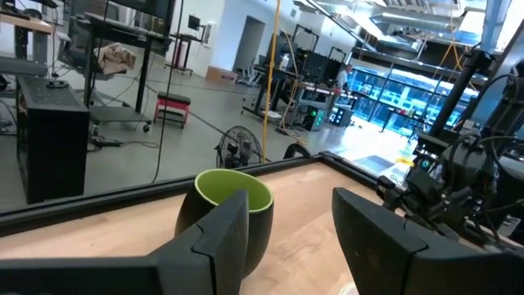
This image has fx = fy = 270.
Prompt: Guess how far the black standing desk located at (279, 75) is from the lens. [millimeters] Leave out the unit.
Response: 4508

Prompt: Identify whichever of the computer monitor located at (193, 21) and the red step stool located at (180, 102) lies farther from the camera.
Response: computer monitor

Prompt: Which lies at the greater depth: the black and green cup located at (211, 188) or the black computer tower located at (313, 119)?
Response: black computer tower

